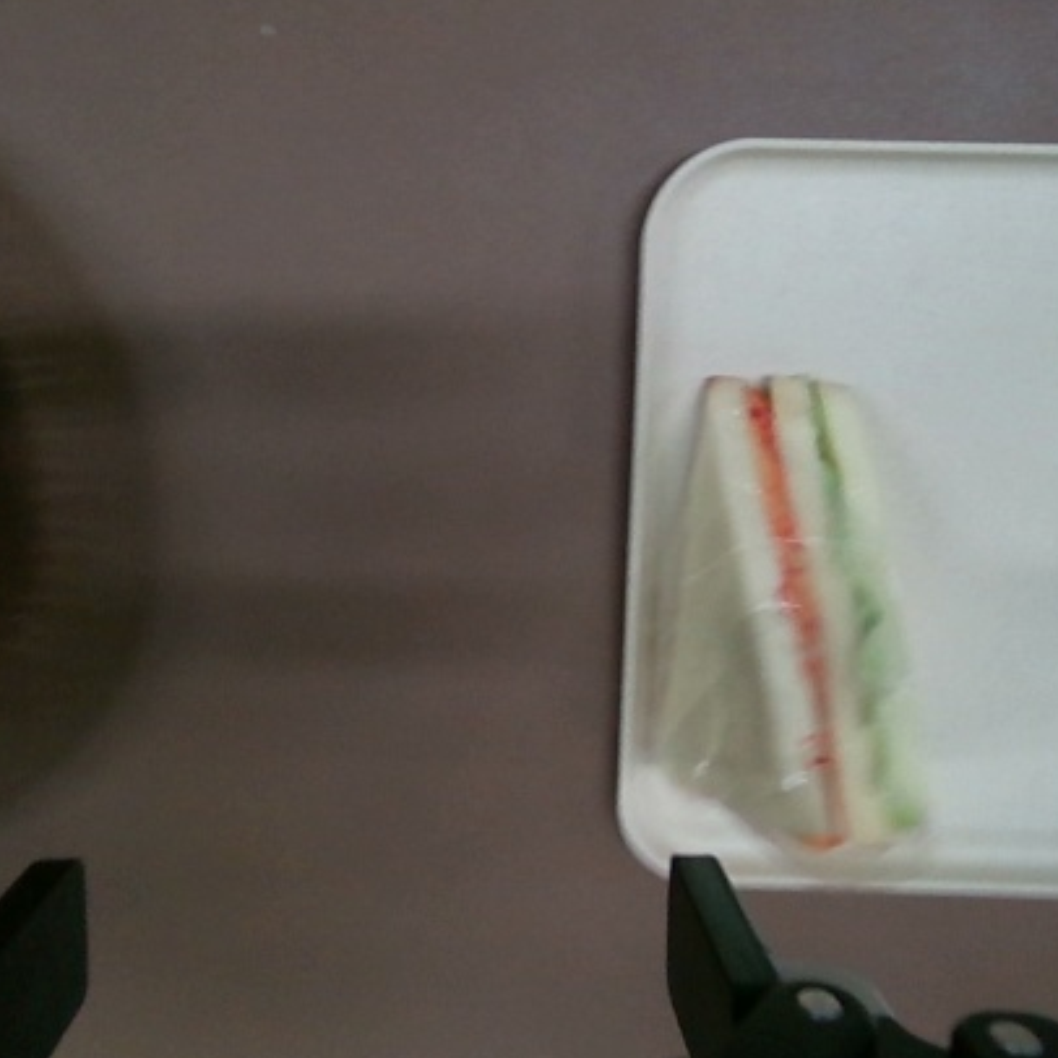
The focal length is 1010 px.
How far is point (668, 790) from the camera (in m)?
0.38
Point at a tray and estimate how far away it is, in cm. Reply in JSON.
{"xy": [1035, 267], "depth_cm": 33.3}
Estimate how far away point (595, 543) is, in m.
0.36
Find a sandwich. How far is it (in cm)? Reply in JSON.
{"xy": [801, 608], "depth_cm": 30.2}
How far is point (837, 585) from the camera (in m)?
0.30
